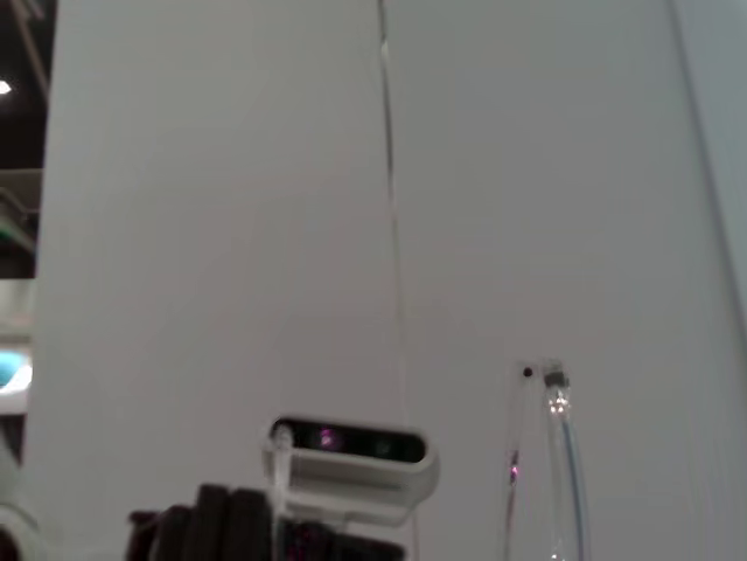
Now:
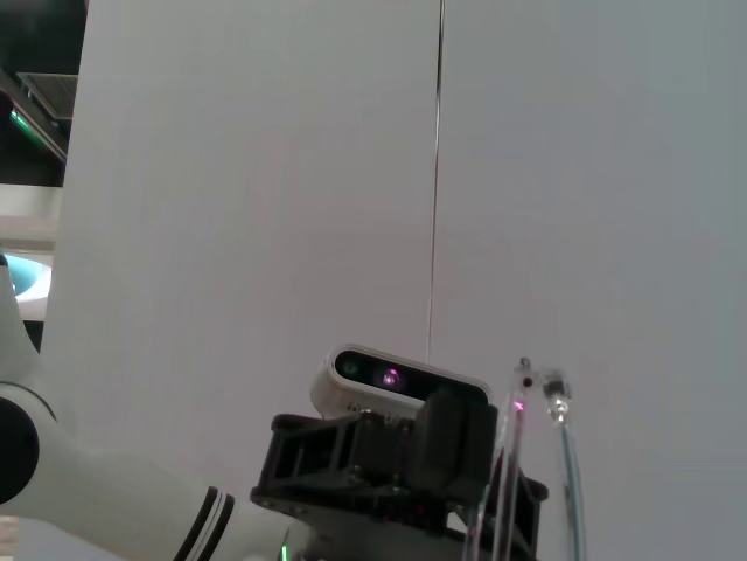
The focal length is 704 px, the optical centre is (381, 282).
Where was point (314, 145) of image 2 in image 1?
[274, 234]
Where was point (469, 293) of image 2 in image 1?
[437, 365]
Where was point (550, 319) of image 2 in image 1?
[517, 383]
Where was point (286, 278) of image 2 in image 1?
[256, 366]
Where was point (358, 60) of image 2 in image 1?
[310, 150]
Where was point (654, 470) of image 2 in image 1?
[634, 525]
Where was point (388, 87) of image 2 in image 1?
[340, 173]
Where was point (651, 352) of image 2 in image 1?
[618, 407]
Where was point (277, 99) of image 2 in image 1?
[235, 193]
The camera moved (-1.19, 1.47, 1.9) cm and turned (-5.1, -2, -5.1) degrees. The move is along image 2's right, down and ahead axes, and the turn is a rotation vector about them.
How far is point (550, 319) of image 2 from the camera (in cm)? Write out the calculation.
Same point in image 1: (517, 383)
Lens distortion: small
Corrected for the turn = (517, 383) rotated by (5.1, 2, 5.1) degrees = (534, 333)
Shift in x = 534 - 550 = -16 px
Pixels from centre = 534 - 381 = 153 px
Depth = (focal length × move right - pixels from centre × move ahead) / shift = (704 × (-1.19) - 153 × 1.9) / (-16) = (-837.76 - 290.7) / (-16) = -1128.46 / (-16) = 70.5 cm
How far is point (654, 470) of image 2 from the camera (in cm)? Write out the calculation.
Same point in image 1: (634, 525)
Lens distortion: small
Corrected for the turn = (634, 525) rotated by (5.1, 2, 5.1) degrees = (635, 481)
Shift in x = 635 - 654 = -19 px
Pixels from centre = 635 - 381 = 254 px
Depth = (focal length × move right - pixels from centre × move ahead) / shift = (704 × (-1.19) - 254 × 1.9) / (-19) = (-837.76 - 482.6) / (-19) = -1320.36 / (-19) = 69.5 cm
